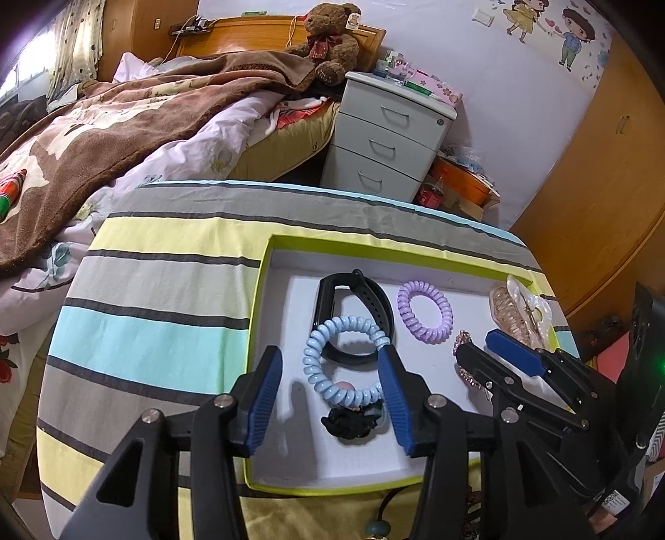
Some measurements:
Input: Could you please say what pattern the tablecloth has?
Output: Stripes
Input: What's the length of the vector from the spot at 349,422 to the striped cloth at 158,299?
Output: Roughly 14.8 cm
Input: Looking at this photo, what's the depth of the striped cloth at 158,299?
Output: Roughly 15.1 cm
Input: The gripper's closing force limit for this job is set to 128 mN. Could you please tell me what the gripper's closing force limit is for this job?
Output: The gripper's closing force limit is 128 mN.
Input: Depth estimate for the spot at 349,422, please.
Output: Roughly 11.8 cm
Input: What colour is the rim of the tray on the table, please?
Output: Lime green
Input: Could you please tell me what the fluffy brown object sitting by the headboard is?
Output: A teddy bear
